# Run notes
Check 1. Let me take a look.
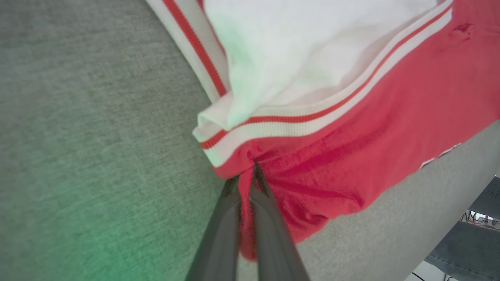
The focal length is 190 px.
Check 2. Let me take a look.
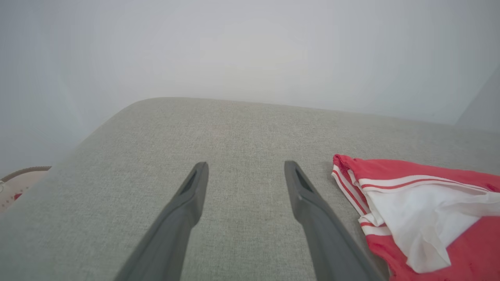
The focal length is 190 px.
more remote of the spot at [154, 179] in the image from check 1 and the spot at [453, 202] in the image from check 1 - The spot at [453, 202] in the image from check 1.
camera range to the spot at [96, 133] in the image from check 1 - 76 millimeters.
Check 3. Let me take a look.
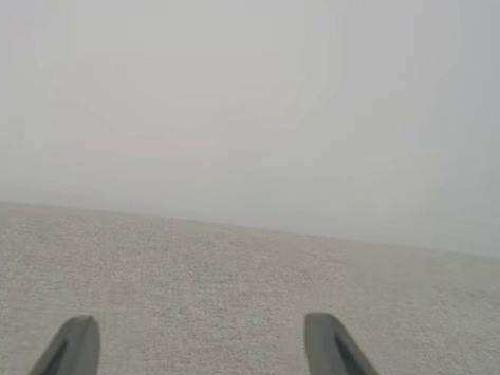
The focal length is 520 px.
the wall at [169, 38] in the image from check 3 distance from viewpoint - 538 millimeters.
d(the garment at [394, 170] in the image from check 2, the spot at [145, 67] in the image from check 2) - 673 millimeters.
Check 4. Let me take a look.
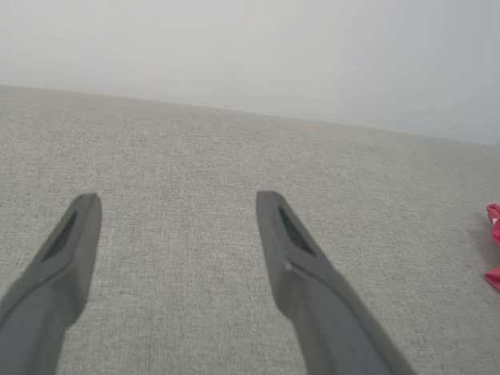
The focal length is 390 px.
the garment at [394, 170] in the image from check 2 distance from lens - 232 millimeters.
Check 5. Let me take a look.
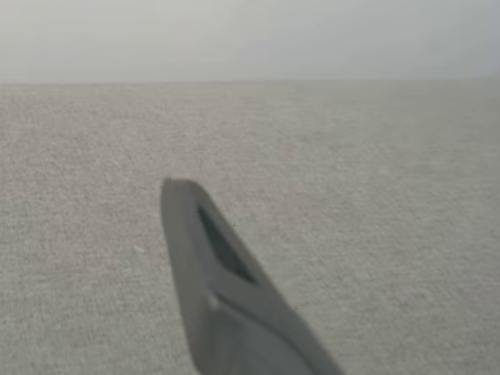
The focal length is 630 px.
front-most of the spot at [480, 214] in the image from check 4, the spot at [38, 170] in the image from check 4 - The spot at [38, 170] in the image from check 4.
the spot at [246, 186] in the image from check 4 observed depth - 329 millimeters.
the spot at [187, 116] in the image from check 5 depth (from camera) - 367 millimeters.
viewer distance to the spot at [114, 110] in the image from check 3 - 559 millimeters.
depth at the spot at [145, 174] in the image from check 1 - 86 millimeters.
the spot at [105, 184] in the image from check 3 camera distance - 591 millimeters.
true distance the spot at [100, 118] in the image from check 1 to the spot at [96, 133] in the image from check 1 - 7 millimeters.
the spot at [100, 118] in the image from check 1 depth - 75 millimeters.
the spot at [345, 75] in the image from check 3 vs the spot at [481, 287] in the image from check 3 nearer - The spot at [481, 287] in the image from check 3.
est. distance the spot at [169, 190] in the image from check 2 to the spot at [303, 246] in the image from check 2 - 159 millimeters.
